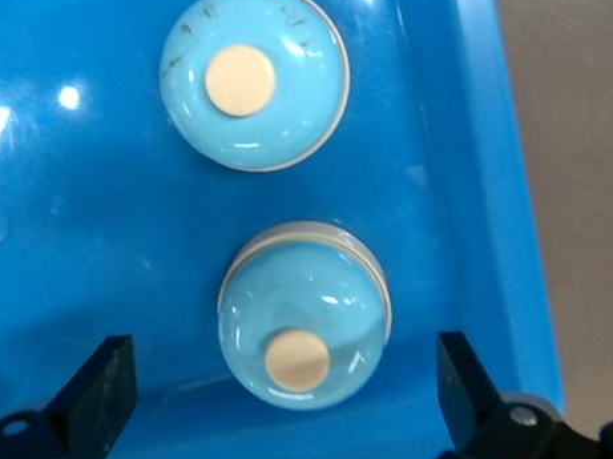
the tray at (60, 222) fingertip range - 4.0 in
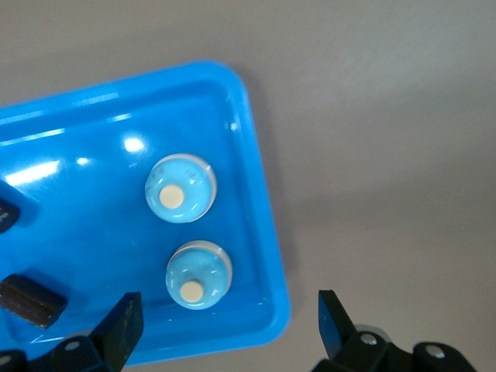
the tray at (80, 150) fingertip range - 8.5 in
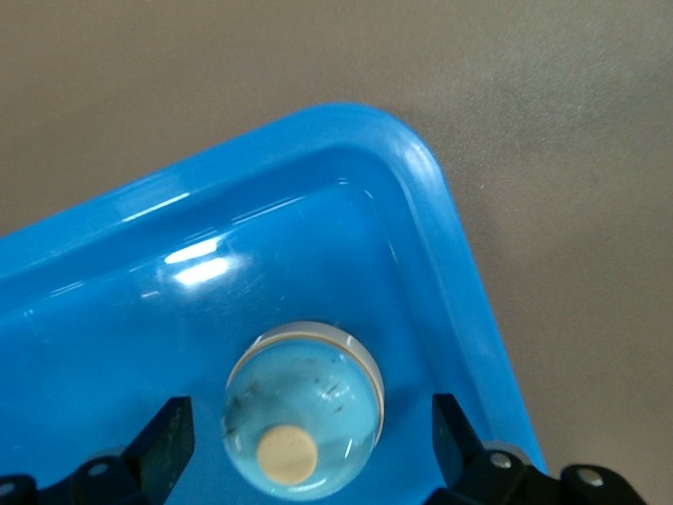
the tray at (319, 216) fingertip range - 2.9 in
